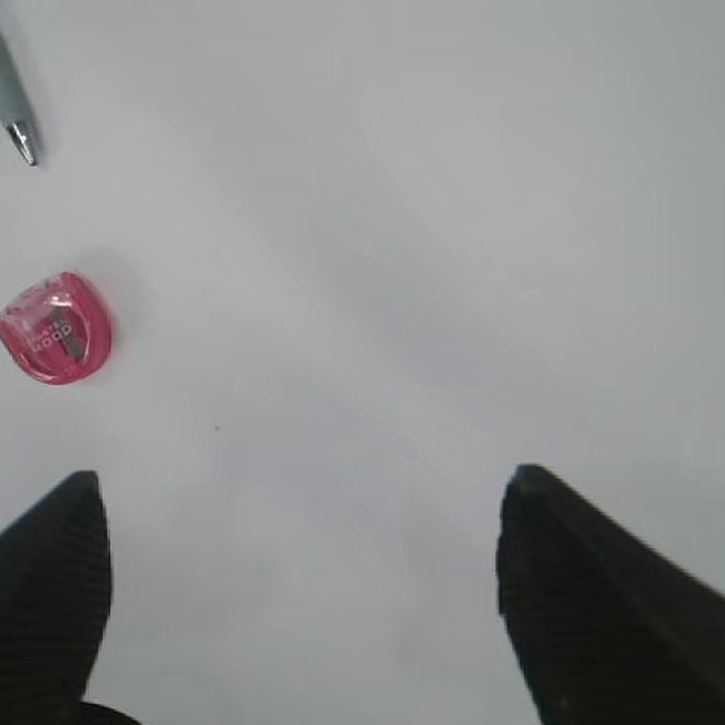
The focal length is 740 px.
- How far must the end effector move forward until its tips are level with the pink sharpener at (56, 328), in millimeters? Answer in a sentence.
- Moving straight along its axis, the tool tip reaches the level of the pink sharpener at (56, 328) after 165 millimeters.
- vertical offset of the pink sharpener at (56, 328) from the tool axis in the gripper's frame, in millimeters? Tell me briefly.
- The gripper should go 43 millimeters down.
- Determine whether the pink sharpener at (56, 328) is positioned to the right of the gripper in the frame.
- No
